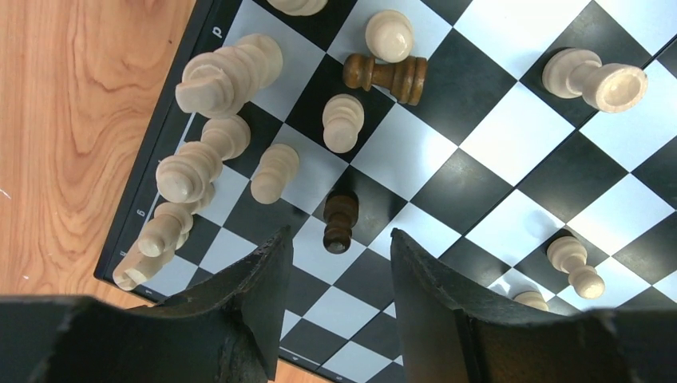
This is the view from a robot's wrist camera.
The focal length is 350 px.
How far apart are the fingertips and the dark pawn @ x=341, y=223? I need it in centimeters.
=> About 1.2 cm straight-line.
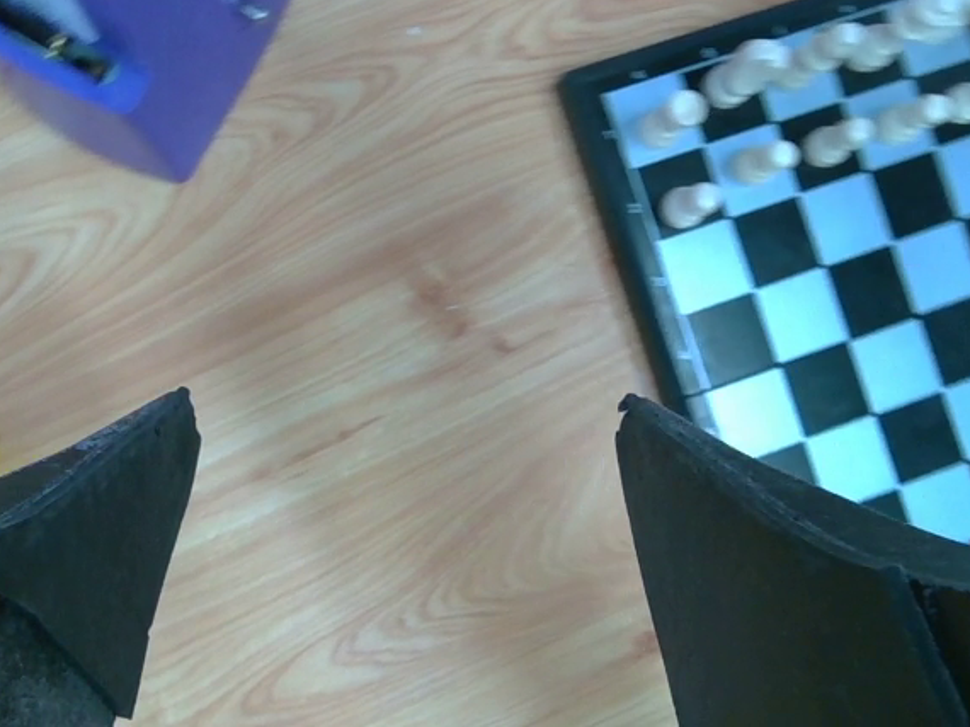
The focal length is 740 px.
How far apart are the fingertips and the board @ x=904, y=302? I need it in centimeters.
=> About 25.9 cm straight-line.
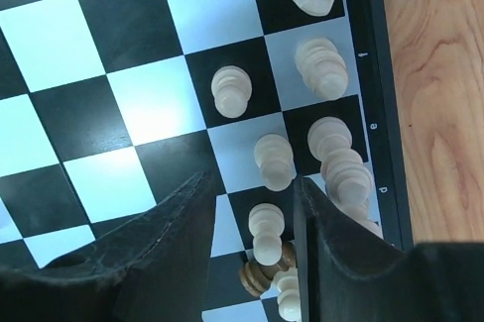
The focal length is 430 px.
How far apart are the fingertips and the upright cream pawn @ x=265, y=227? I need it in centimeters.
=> About 3.9 cm straight-line.
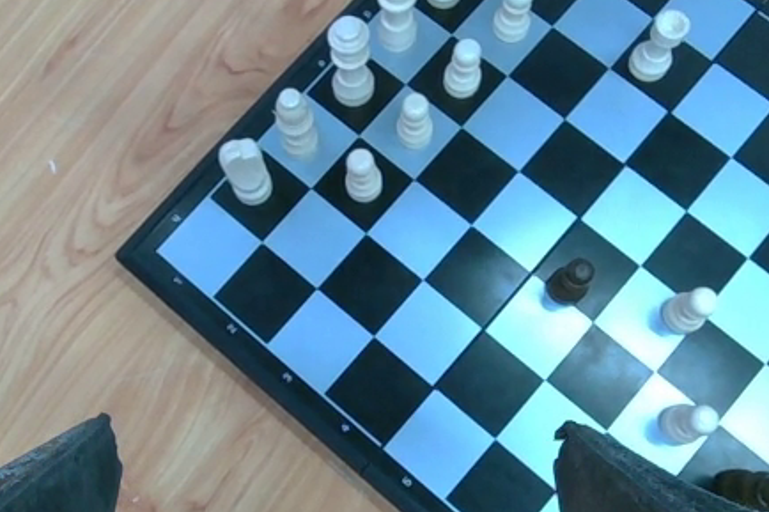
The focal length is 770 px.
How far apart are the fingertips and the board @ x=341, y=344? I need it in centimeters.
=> About 17.2 cm straight-line.
